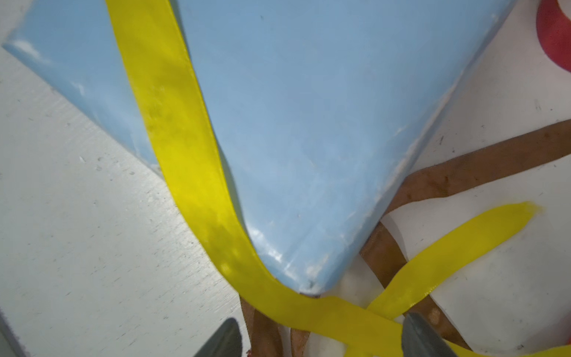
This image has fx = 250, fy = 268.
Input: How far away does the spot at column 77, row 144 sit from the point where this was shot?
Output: About 17.5 cm
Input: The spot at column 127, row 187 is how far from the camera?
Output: About 17.1 cm
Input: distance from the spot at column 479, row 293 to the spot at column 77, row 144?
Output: About 27.9 cm
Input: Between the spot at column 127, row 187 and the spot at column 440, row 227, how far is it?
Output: About 20.7 cm
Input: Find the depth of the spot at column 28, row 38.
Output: About 9.4 cm
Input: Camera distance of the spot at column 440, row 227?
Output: About 15.6 cm
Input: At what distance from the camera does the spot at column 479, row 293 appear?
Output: About 15.1 cm
